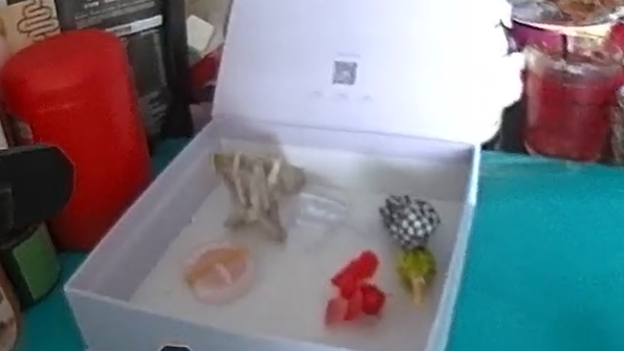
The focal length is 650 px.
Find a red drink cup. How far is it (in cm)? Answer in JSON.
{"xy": [572, 87], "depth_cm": 52.4}
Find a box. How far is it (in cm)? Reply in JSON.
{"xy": [357, 40], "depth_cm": 50.0}
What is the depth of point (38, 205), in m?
0.130
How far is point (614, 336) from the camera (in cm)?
39.0
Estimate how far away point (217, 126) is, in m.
0.518
